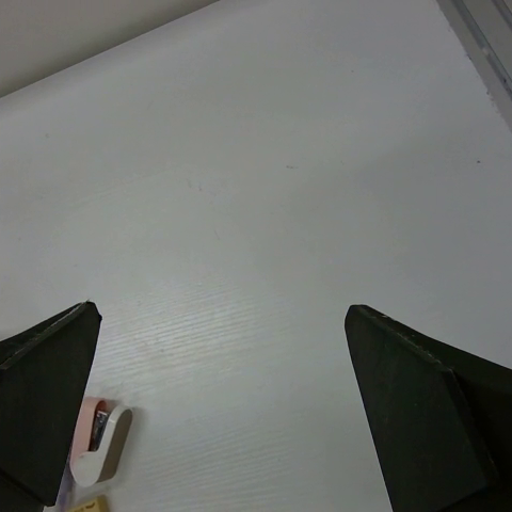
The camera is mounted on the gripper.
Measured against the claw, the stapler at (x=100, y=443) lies left.
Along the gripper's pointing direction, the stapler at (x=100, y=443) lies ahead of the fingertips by 0.022 m.
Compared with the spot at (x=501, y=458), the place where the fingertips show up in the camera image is higher.
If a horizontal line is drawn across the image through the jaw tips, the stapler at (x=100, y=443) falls below it.
